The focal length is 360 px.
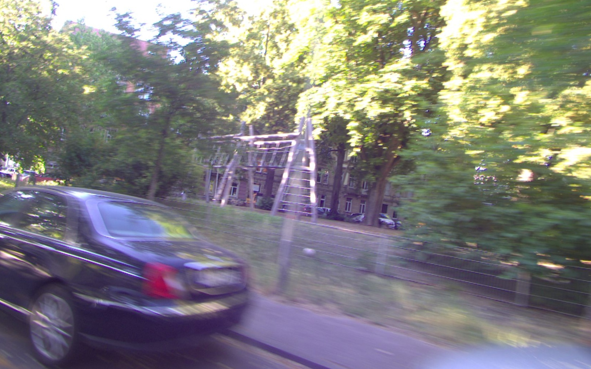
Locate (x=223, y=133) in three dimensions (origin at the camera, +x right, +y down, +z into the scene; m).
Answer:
(-1.72, -1.16, 8.48)

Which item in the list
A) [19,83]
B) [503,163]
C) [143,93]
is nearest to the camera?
[503,163]

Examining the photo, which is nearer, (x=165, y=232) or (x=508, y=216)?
(x=165, y=232)

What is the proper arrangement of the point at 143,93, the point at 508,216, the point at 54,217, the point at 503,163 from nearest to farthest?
the point at 54,217 → the point at 508,216 → the point at 503,163 → the point at 143,93

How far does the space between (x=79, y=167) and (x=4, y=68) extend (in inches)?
175

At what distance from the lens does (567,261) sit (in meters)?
6.23

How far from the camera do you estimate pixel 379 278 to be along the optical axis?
7.31m

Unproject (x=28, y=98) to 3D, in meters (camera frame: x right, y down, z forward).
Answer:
(-9.86, -3.07, 12.90)

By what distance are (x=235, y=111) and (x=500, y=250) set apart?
6837mm

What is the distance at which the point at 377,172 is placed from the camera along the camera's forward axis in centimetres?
2355

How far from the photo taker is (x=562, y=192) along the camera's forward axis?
23.5 feet

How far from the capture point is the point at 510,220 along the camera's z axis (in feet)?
22.7

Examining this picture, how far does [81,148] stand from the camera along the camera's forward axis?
13.5 metres

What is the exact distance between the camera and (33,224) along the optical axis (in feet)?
11.0

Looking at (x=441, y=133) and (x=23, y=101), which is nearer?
(x=441, y=133)

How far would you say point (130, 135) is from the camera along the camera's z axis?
9.02 meters

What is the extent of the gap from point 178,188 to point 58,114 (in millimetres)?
4439

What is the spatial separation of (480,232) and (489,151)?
2009 millimetres

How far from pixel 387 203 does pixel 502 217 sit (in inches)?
2174

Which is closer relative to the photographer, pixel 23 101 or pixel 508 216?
pixel 508 216

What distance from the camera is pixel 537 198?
761cm

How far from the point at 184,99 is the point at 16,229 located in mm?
4738

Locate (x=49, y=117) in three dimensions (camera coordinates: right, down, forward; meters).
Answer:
(-8.27, -2.18, 11.73)
